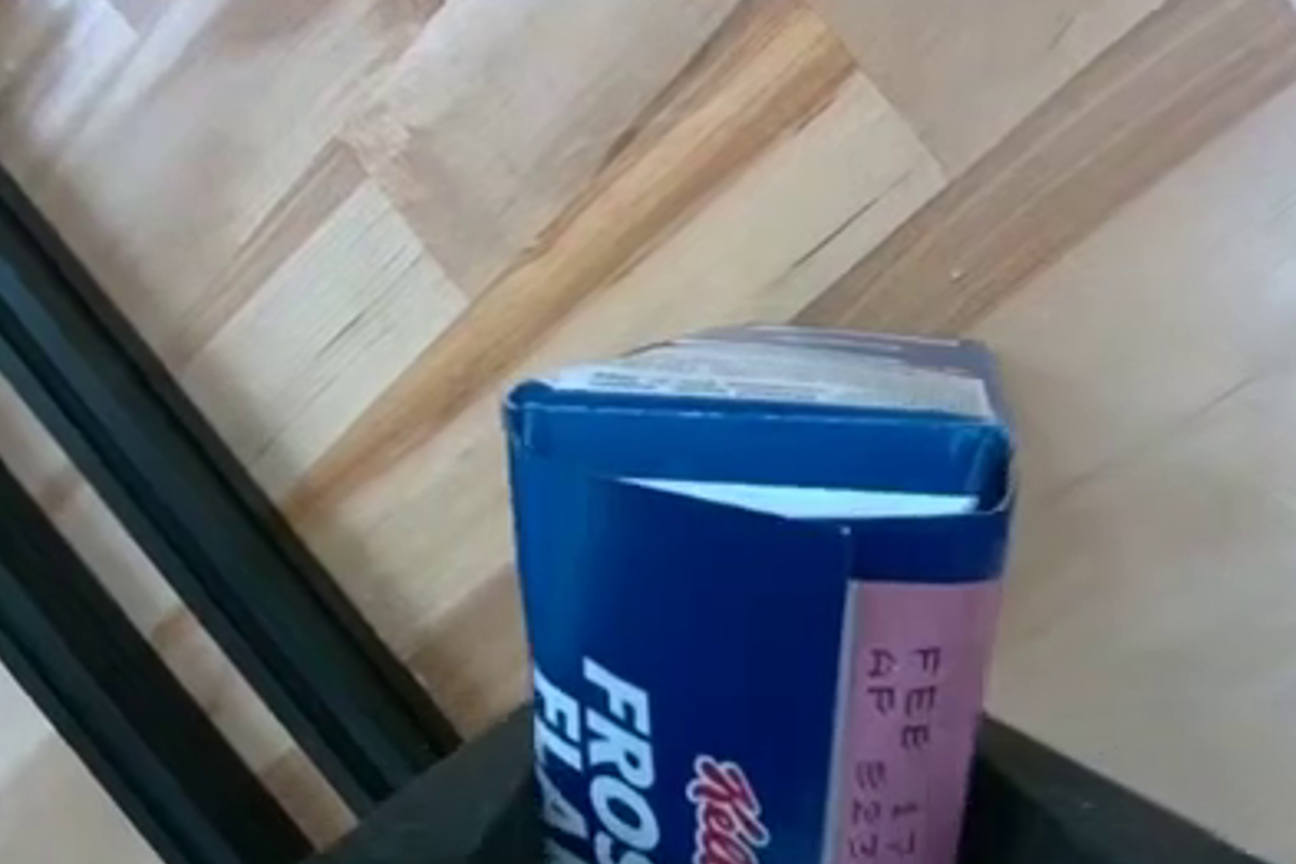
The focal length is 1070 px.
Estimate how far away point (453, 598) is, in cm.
23.9
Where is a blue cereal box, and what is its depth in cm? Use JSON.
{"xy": [760, 469], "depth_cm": 8.1}
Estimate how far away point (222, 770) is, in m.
0.261
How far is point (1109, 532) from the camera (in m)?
0.193
